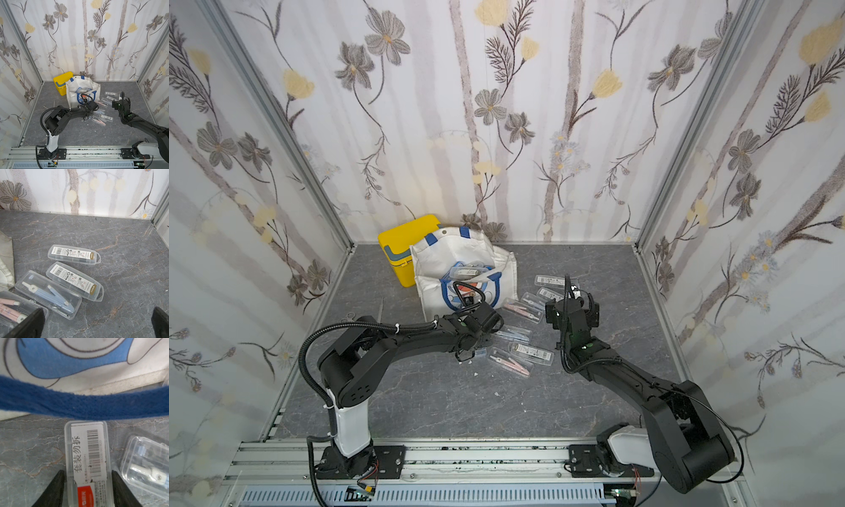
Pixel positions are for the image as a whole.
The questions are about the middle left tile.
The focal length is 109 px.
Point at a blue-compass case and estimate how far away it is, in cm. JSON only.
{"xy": [48, 294], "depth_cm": 23.4}
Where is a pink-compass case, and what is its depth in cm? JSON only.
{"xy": [6, 306], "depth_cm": 20.4}
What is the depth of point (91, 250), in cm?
31.6
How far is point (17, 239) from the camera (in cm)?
32.5
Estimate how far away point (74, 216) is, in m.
0.440
